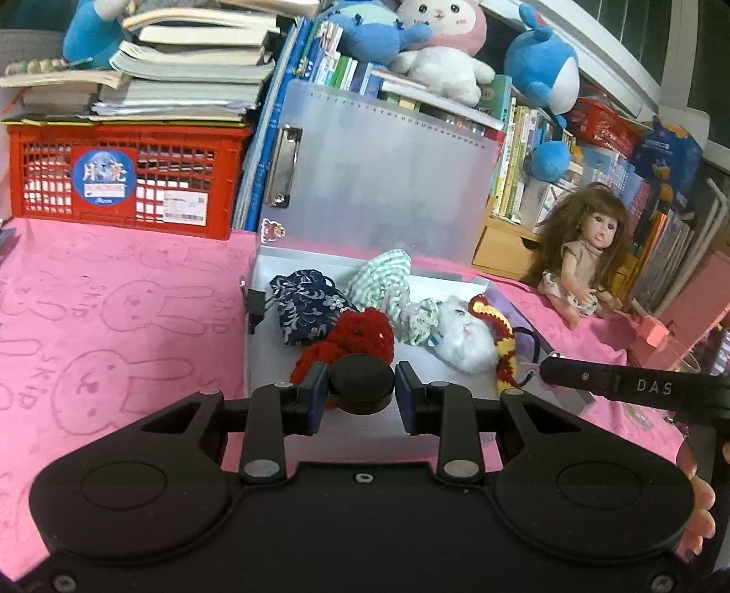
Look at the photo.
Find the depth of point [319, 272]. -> Around 331 mm.
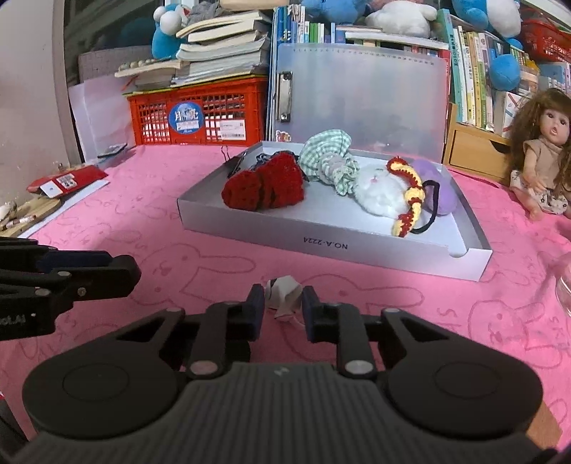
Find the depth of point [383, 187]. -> Around 270 mm.
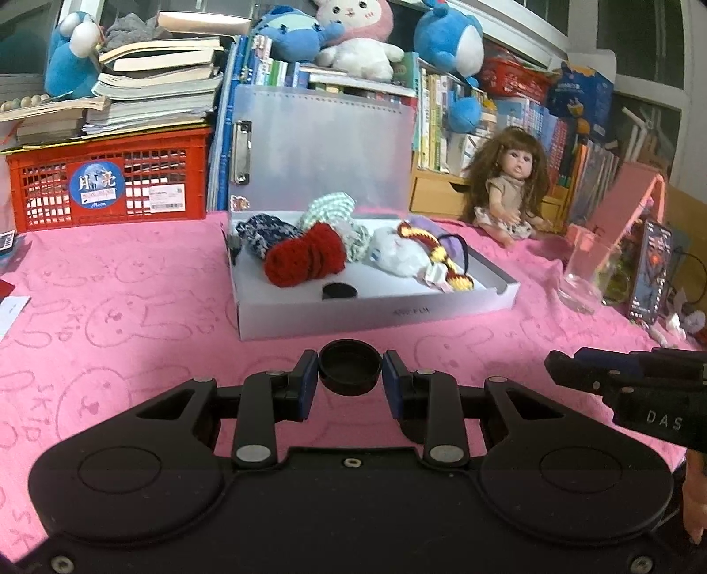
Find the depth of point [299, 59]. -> Around 487 mm.
